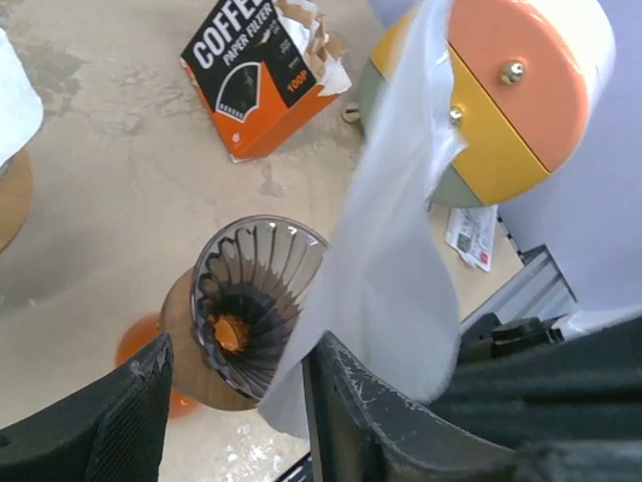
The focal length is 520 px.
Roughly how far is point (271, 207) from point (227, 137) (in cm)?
8.7

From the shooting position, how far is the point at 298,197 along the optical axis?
58.6cm

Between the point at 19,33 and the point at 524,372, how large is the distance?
52.2cm

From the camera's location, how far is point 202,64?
539 millimetres

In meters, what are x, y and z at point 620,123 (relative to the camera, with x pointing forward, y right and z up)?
(0.692, 0.379, 0.149)

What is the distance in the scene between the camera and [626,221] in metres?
0.73

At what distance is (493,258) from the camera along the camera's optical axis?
2.475 feet

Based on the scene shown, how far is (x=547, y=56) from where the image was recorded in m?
0.50

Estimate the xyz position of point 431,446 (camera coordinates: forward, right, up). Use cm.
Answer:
(7.7, 1.6, -3.0)

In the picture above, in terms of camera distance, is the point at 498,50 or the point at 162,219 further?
the point at 498,50

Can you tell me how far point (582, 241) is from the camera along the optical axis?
78.0cm

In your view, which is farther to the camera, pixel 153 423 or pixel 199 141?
pixel 199 141

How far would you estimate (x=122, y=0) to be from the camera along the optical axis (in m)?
0.54

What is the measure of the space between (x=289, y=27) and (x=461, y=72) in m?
0.19

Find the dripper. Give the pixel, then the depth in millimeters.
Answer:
(251,304), 340 millimeters

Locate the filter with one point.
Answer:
(395, 237)

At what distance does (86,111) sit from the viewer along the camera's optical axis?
472 mm

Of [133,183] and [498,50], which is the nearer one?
[133,183]

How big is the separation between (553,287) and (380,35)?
1.501 feet
